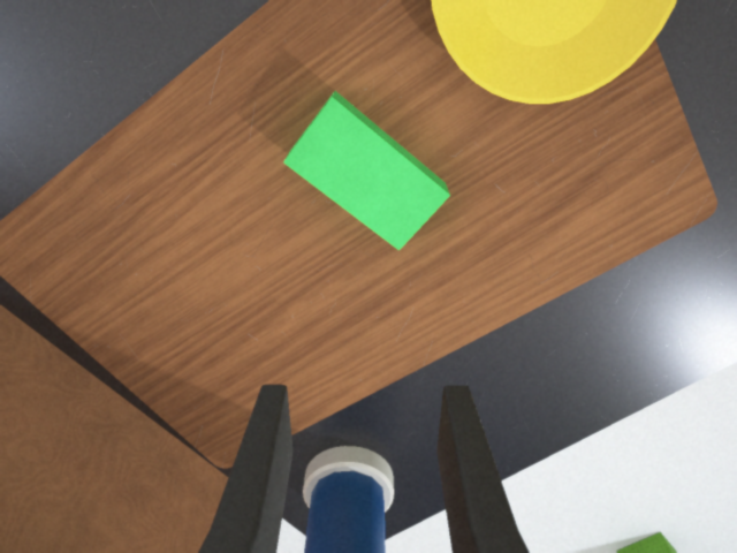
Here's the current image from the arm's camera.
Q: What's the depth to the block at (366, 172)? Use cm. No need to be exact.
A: roughly 35cm
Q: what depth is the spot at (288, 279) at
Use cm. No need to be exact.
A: roughly 42cm
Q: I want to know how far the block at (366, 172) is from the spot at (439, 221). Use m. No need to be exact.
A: roughly 0.08m
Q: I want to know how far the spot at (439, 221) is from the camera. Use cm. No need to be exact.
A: roughly 40cm
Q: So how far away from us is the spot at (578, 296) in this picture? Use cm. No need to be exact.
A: roughly 43cm
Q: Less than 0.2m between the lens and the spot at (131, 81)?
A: no
